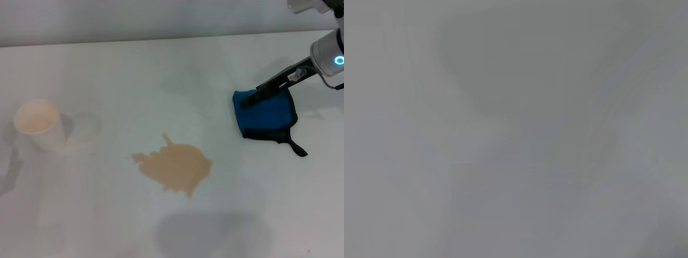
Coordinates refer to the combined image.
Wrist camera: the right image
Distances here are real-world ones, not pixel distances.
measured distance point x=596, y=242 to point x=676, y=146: 2.1 in
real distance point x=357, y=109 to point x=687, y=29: 6.2 in
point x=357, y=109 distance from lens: 12.1 in
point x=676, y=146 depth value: 11.0 in
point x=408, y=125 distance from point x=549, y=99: 2.6 in
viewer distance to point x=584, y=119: 11.4 in
